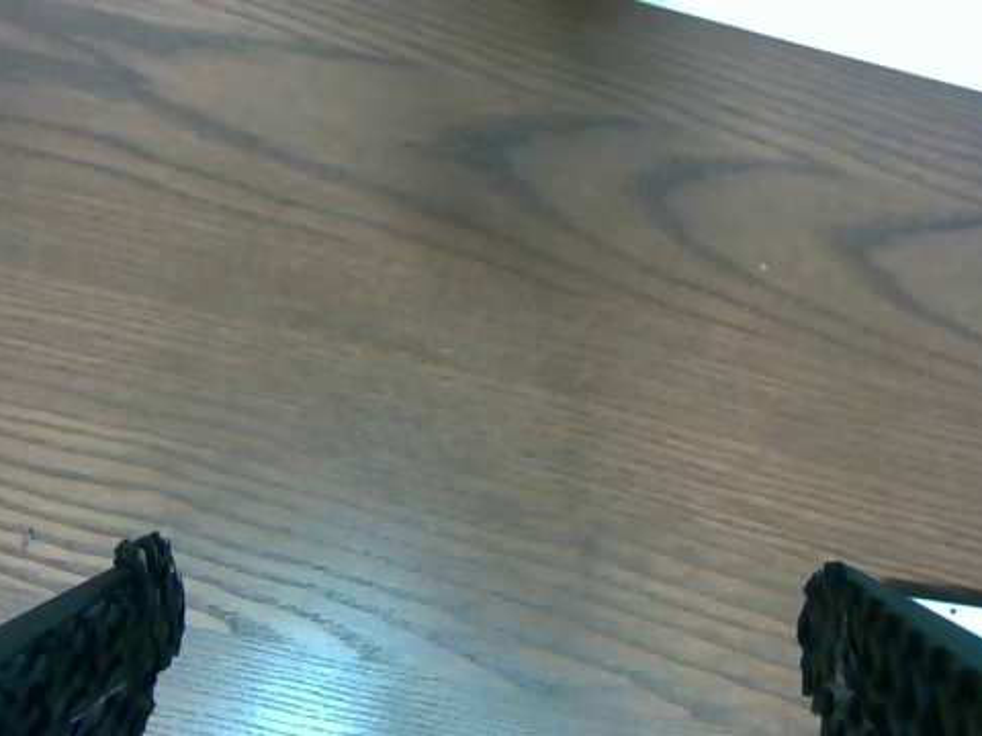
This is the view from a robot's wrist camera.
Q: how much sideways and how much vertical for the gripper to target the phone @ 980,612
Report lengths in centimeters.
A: right by 24 and down by 18
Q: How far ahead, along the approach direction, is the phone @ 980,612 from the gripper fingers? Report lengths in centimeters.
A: 17
